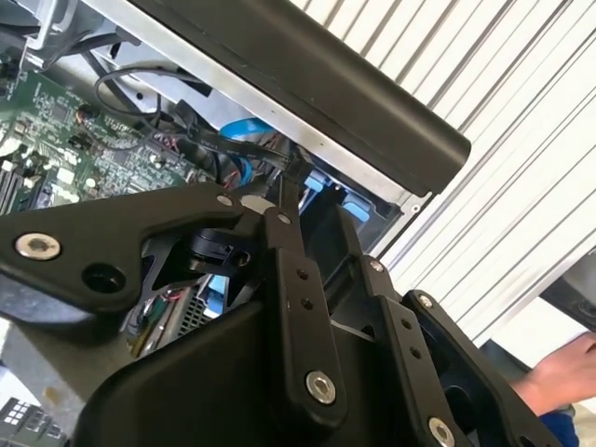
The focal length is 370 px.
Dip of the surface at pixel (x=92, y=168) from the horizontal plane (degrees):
2 degrees
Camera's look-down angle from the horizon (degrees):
63 degrees
